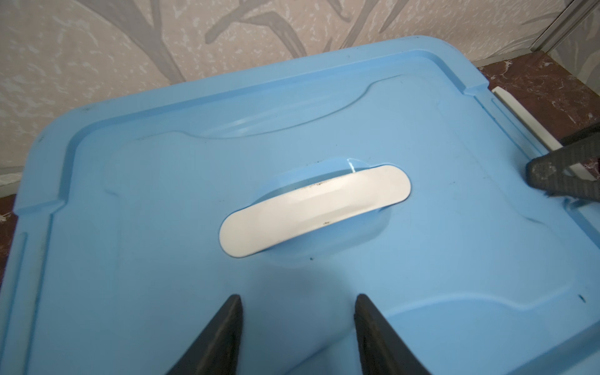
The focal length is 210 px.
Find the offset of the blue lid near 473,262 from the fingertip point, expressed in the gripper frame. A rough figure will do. 9 centimeters to the right, 1 centimeter up, 2 centimeters forward
